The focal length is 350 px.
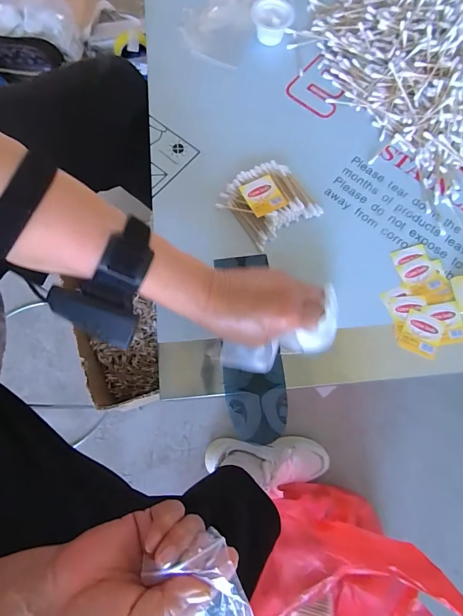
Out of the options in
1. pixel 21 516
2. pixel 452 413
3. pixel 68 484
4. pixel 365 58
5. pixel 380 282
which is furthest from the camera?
pixel 452 413

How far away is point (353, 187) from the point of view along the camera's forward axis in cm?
41.0

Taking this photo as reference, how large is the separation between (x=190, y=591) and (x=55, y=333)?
2.386ft

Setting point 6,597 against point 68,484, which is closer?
point 6,597

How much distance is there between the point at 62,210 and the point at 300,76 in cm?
37.6

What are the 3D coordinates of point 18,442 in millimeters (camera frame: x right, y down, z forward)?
(-215, 137, 350)

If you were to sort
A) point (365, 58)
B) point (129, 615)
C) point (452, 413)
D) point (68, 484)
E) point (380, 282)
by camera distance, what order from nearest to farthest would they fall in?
point (129, 615)
point (68, 484)
point (380, 282)
point (365, 58)
point (452, 413)

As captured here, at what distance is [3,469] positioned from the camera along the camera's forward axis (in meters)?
0.330

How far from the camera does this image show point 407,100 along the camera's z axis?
0.408 metres

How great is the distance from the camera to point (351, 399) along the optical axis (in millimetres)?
783

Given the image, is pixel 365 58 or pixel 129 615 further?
pixel 365 58

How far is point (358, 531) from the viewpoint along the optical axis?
1.857ft

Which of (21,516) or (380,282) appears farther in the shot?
(380,282)

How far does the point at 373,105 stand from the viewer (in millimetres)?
425

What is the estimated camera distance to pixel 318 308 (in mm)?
317

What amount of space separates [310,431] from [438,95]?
64.5 centimetres

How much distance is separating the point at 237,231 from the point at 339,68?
0.259 m

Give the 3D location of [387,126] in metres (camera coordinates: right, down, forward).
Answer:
(0.189, -0.220, 0.420)

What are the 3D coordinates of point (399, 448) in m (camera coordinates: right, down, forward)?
(0.374, 0.314, 0.769)

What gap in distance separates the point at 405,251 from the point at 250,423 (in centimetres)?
25.5

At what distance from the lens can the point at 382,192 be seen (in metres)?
0.409

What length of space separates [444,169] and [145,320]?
582 millimetres

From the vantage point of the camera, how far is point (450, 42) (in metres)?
0.377
